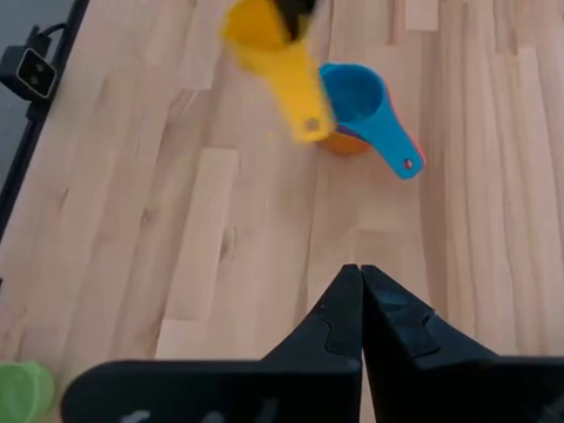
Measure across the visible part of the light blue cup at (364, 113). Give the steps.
Actual size ~ 13.1 cm
Endpoints: (338, 63), (397, 176)
Apparent size = sqrt((397 - 338)**2 + (176 - 63)**2) = 127 px
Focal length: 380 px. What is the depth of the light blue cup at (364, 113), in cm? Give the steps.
Depth = focal length * actual size / apparent size = 380 * 13.1 / 127 = 39.2 cm
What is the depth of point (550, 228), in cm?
38.9
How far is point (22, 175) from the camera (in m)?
0.431
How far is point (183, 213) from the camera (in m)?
0.409
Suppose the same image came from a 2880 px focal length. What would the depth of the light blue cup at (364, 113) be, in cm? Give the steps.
Depth = focal length * actual size / apparent size = 2880 * 13.1 / 127 = 297.1 cm
